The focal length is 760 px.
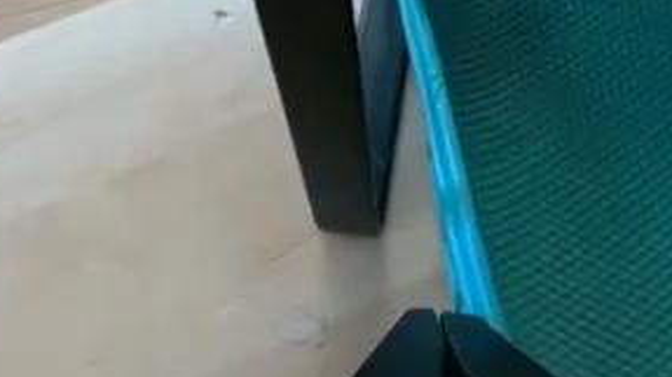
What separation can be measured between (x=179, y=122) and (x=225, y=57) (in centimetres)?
1.7

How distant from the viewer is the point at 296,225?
0.433 feet

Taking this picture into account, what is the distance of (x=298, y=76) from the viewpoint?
0.310ft

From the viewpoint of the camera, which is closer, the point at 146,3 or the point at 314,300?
the point at 314,300

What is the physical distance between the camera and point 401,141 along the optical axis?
138mm

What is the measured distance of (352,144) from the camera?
10.6cm

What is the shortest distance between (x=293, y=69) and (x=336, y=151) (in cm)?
1.8

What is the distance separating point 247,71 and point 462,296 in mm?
66

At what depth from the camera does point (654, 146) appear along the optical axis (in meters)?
0.117

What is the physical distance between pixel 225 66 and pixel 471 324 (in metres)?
0.079

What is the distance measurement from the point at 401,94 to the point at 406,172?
17 mm

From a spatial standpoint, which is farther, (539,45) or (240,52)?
(240,52)

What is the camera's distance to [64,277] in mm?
131

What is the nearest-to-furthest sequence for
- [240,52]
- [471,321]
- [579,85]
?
[471,321] → [579,85] → [240,52]

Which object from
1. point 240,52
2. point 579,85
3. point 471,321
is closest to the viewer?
point 471,321

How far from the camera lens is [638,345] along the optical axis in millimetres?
104

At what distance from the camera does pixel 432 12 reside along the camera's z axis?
0.129 meters

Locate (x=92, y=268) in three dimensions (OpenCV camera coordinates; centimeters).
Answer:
(-4.1, 1.4, 13.2)

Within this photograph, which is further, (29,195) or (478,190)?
(29,195)

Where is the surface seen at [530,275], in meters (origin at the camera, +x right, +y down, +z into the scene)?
(0.028, 0.013, 0.109)

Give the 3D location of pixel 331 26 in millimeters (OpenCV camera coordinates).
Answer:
(0, -18, 86)

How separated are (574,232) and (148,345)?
0.228 feet

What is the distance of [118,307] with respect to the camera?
0.417 feet
